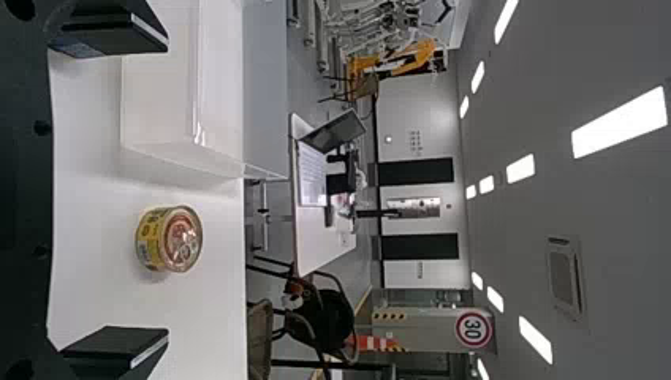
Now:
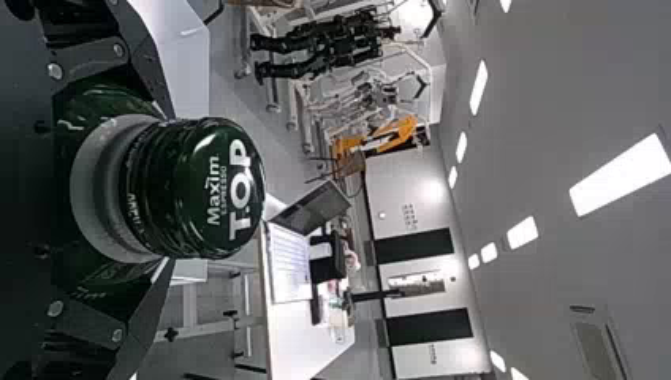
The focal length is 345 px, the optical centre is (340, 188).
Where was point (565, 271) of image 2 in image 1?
[552, 207]
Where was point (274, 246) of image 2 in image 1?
[302, 160]
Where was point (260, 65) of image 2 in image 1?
out of view
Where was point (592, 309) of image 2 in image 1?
[566, 241]
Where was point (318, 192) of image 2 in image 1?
[341, 119]
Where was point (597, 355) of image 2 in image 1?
[562, 279]
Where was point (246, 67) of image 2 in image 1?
out of view
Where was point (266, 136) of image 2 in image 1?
[284, 53]
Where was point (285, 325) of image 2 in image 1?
[307, 223]
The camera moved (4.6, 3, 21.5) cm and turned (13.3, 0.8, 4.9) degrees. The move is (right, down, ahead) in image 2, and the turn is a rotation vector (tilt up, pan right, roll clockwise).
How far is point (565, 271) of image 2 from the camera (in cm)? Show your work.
Same point in image 1: (552, 207)
Lens distortion: small
Corrected for the turn = (552, 207) rotated by (-13.3, -0.8, -4.9) degrees = (557, 270)
Shift in x = 557 - 565 = -8 px, too small to triangulate
Estimated depth ≈ 347.2 cm
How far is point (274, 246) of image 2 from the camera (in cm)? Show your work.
Same point in image 1: (302, 160)
Lens distortion: small
Corrected for the turn = (302, 160) rotated by (-13.3, -0.8, -4.9) degrees = (298, 244)
Shift in x = 298 - 274 = 24 px
Pixels from centre = 298 - 340 = -42 px
Depth = (focal length × move right - pixels from centre × move ahead) / shift = (345 × 4.6 - (-42) × 21.5) / 24 = (1587 - (-903)) / 24 = 2490 / 24 = 103.8 cm
